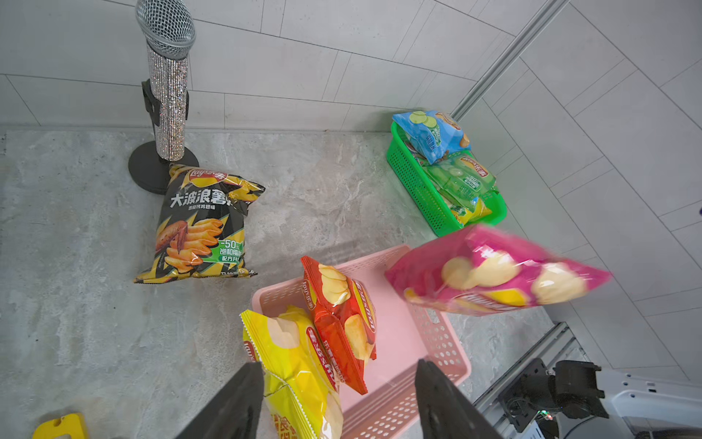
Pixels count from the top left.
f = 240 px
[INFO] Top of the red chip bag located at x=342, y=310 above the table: 6.5 inches
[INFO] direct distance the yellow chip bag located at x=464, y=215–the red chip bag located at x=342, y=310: 18.5 inches
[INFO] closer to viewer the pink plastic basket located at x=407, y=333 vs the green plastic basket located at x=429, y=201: the pink plastic basket
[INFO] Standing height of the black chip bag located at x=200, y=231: 3.7 inches
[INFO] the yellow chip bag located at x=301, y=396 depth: 9.5 inches
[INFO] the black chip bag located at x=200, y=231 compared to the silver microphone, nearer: the silver microphone
